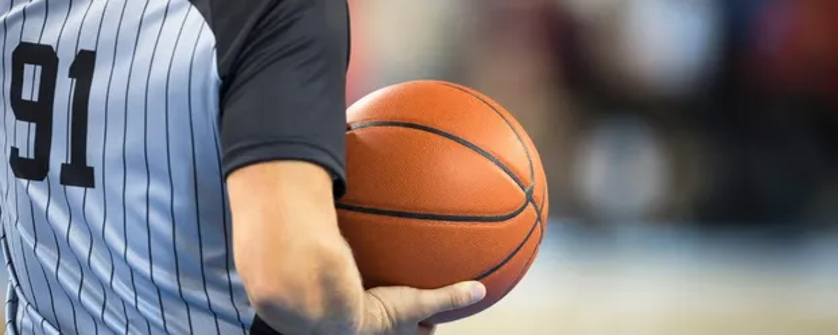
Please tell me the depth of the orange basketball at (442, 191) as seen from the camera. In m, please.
roughly 1.50 m
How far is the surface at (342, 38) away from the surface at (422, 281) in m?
roughly 0.31 m
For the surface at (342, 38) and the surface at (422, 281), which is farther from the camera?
the surface at (422, 281)
